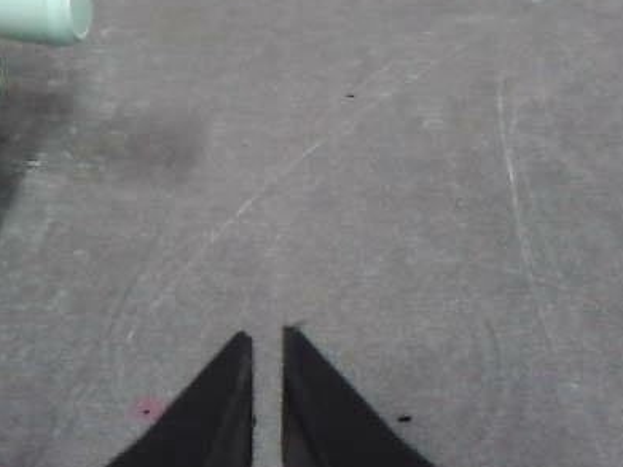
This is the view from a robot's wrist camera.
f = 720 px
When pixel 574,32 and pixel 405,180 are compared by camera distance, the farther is pixel 574,32.
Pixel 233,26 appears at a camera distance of 534 millimetres.
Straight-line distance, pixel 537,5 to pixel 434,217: 332 millimetres.
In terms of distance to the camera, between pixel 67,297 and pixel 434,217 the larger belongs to pixel 434,217.
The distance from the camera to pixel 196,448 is 85 millimetres.
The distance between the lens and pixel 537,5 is 603 millimetres.
